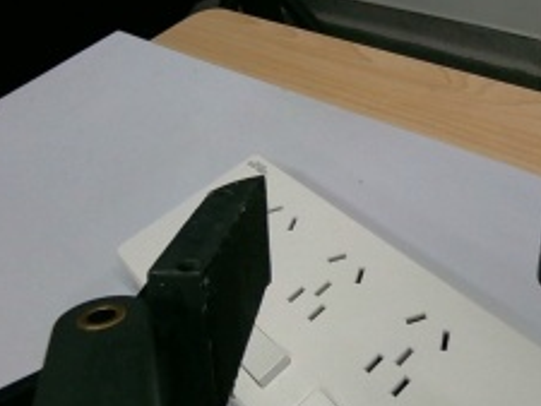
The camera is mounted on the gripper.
Guess how far the spot at x=393, y=253 is from the lens. In m, please. Answer: about 0.215m
Judging from the image, how far is the spot at x=491, y=210 from the spot at x=381, y=397? In m, please. Answer: about 0.119m
How much more distant than the spot at x=349, y=224 is the spot at x=207, y=152? In m, please. Answer: about 0.103m
